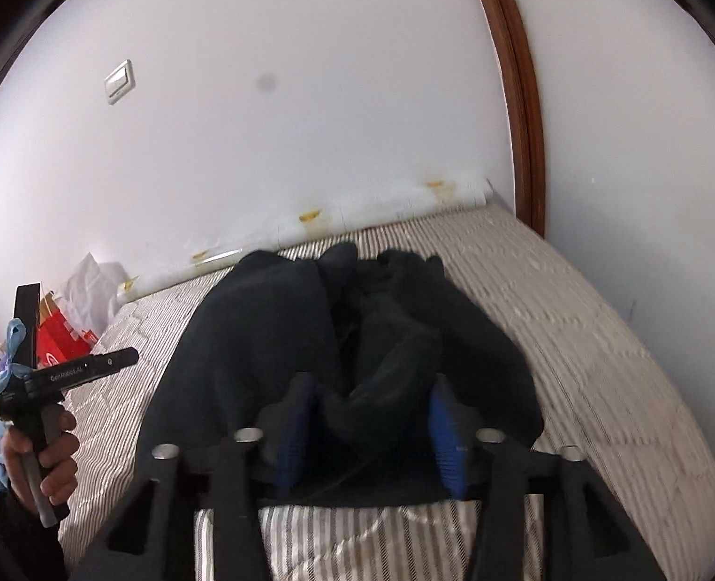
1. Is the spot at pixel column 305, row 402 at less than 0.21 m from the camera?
Yes.
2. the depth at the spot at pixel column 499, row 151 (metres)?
I'd estimate 0.508 m.
